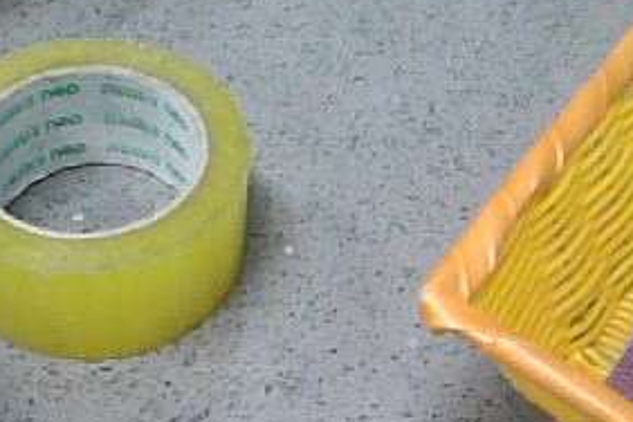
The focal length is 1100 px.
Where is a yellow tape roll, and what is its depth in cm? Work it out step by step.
Location: (52, 108)
Edge pixels: (87, 41), (87, 358)
Size in pixels = 358 - 41 = 317 px
Actual size ≈ 11.8 cm
Depth = focal length · actual size / size in pixels = 1100 · 11.8 / 317 = 40.9 cm
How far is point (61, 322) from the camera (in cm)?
36.2
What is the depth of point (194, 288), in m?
0.371
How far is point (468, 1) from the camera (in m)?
0.500
